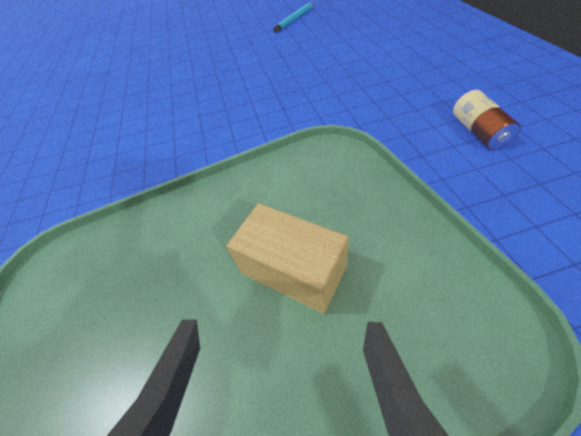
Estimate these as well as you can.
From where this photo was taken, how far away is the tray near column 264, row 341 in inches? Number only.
6.6
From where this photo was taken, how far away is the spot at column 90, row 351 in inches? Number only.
6.9
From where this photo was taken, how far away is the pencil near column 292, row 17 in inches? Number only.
17.5
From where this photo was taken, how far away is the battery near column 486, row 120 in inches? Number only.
9.1
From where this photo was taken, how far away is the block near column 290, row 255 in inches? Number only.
6.1
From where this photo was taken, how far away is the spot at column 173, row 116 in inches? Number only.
12.9
